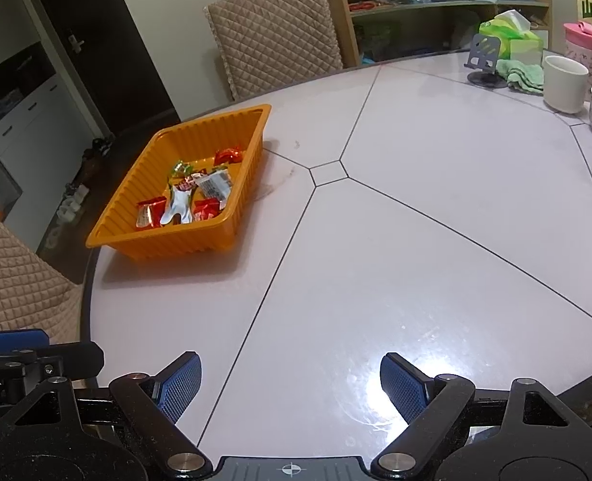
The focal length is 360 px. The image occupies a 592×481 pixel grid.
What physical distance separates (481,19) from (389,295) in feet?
4.414

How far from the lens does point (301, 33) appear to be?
1.161 m

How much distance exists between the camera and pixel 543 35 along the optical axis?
104.4 cm

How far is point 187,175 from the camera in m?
0.563

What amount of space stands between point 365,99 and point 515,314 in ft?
1.554

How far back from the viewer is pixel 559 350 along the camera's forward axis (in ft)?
0.790

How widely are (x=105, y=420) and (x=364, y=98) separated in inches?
25.65

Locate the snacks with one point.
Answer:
[180, 203]

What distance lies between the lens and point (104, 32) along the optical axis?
235.3 cm

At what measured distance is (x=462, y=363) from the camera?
10.41 inches

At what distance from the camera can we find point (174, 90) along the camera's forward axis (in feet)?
4.833

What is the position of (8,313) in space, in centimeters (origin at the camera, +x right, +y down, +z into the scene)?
(-78.4, 17.8, 73.2)

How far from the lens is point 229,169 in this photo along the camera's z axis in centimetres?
54.9

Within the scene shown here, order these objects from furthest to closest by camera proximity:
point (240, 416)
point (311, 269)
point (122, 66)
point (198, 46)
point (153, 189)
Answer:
point (122, 66), point (198, 46), point (153, 189), point (311, 269), point (240, 416)

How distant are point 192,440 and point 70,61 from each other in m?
3.404

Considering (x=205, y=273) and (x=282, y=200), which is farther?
(x=282, y=200)

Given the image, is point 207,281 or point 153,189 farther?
point 153,189

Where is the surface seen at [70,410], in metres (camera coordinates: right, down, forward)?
(-0.052, 0.038, 0.064)
